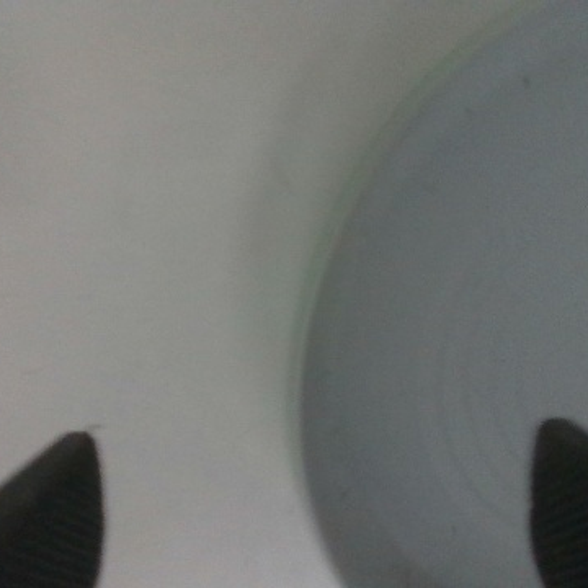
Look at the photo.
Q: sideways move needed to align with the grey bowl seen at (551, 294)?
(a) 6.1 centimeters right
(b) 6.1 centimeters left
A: a
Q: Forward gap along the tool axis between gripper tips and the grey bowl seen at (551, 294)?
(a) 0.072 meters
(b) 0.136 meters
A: a
